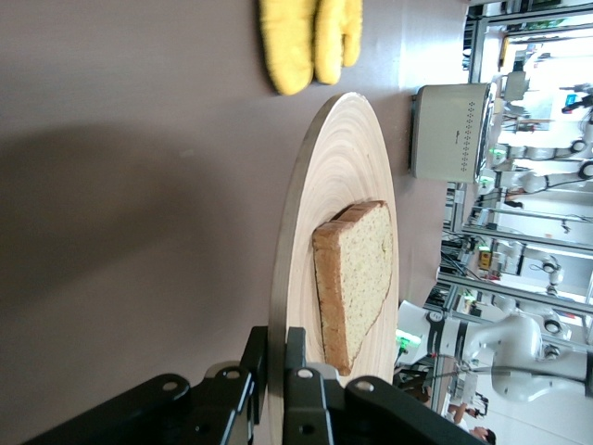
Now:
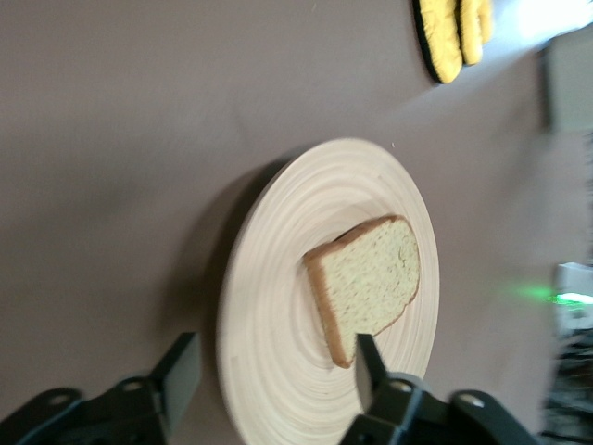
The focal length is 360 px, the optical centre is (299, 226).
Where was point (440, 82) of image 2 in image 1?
[277, 91]
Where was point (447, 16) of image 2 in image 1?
[302, 18]
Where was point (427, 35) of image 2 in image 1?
[265, 29]
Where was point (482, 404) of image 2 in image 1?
on the gripper
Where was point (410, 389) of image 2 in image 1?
on the gripper
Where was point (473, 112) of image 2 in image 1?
hidden
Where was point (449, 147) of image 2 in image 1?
[281, 170]
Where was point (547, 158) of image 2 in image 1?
[402, 199]
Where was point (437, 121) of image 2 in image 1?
[268, 137]
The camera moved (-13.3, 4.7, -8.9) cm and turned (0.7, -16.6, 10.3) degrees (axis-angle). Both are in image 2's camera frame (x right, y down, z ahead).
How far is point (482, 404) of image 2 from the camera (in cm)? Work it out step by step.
In image 1: it moves with the camera, so can't triangulate
Depth ≈ 10.1 cm
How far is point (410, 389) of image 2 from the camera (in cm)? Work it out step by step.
In image 1: it moves with the camera, so can't triangulate
Depth ≈ 11.1 cm
